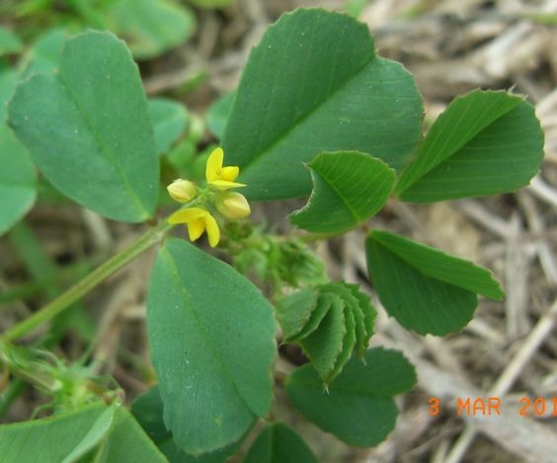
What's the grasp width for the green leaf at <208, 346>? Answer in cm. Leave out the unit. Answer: 0.9
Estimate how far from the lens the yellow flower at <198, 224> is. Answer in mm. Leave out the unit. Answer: 66
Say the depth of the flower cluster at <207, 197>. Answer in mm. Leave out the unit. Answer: 66
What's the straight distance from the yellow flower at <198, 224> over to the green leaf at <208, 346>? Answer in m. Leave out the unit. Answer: 0.009
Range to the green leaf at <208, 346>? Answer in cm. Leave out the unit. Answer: 6.5
